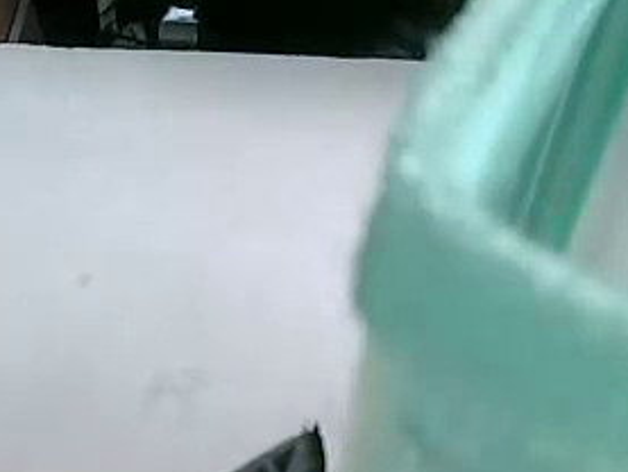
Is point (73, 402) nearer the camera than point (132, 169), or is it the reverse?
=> Point (73, 402)
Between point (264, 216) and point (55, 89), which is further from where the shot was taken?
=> Point (55, 89)
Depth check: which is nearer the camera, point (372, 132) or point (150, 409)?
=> Point (150, 409)
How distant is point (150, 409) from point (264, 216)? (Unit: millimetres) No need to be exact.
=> About 102 mm
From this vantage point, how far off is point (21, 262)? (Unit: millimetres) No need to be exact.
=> About 374 mm
